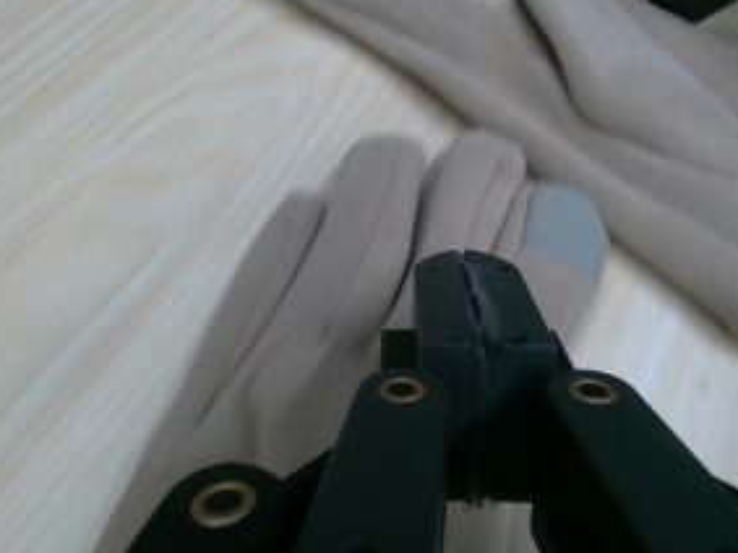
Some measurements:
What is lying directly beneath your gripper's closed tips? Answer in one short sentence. A beige glove is lying beneath the gripper's tips.
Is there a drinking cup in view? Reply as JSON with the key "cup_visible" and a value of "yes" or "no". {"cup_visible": "no"}
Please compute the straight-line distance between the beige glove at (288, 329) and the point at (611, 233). 9.3cm.
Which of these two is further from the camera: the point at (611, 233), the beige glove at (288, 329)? The point at (611, 233).
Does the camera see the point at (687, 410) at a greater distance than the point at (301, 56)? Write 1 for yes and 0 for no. 0
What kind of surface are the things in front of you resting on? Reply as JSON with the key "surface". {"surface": "pale wood-grain surface"}
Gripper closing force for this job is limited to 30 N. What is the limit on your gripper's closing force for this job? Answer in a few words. 30 N
